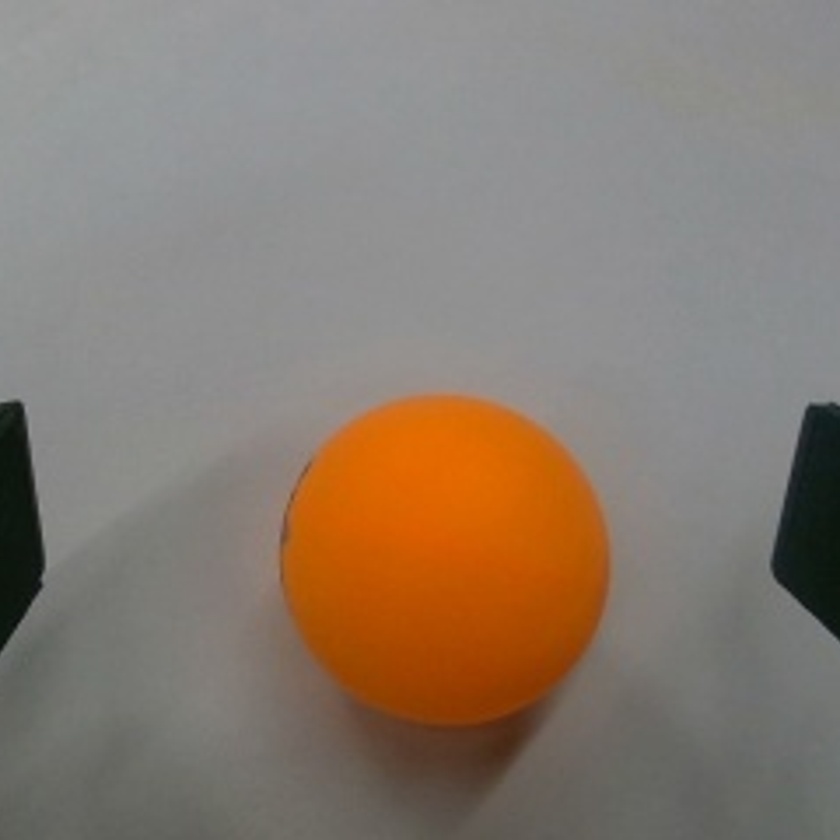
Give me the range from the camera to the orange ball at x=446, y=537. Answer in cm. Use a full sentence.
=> The orange ball at x=446, y=537 sits 8.0 cm from the camera.
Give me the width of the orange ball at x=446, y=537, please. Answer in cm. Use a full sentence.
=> The width across the orange ball at x=446, y=537 works out to 3.7 cm.
